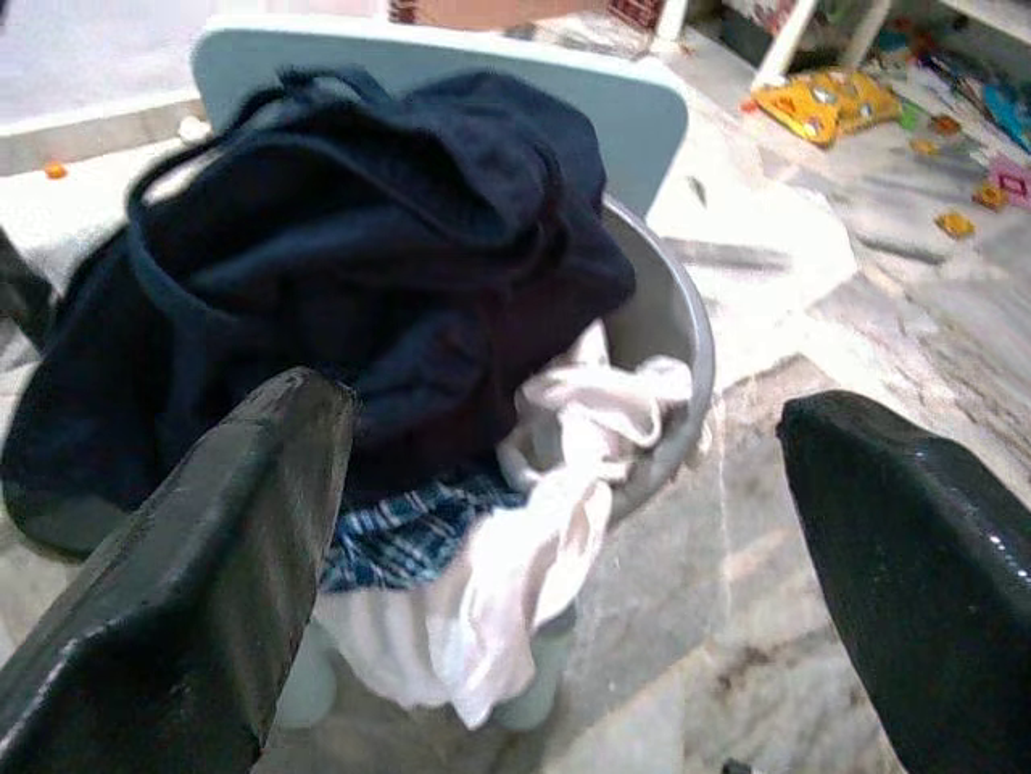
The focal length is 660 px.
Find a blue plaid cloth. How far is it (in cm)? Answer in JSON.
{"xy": [395, 544], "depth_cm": 28.4}
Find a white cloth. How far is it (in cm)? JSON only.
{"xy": [438, 644], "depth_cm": 29.6}
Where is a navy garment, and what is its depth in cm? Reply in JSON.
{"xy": [409, 249], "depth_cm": 26.0}
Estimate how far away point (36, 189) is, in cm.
124.7
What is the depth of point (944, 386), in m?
1.259
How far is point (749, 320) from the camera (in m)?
1.292
